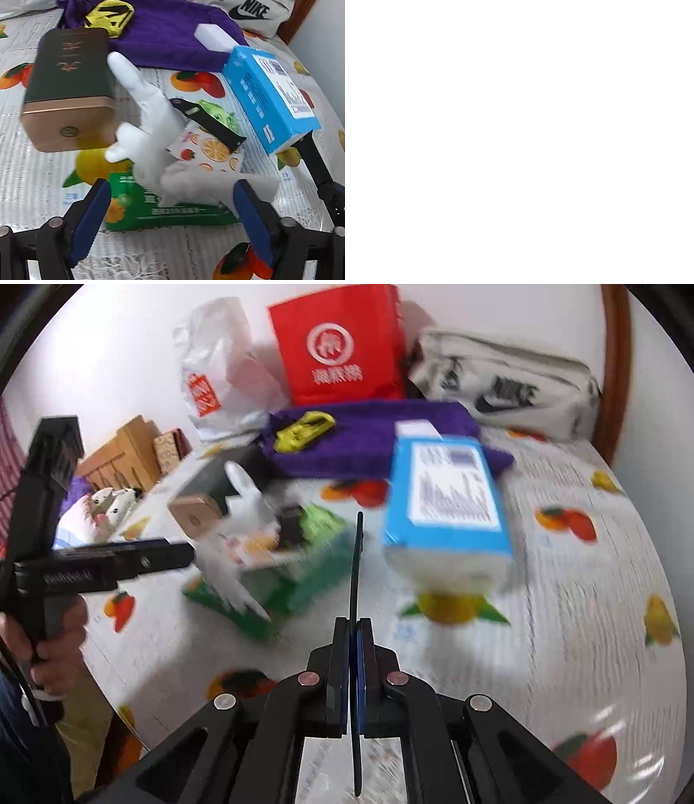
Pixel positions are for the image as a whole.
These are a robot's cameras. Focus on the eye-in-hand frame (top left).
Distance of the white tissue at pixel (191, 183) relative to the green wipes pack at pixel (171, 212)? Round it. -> 4 centimetres
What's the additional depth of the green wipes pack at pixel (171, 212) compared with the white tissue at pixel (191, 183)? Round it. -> 3 centimetres
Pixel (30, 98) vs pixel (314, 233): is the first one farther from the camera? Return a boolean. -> True
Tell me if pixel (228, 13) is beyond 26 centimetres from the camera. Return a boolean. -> True
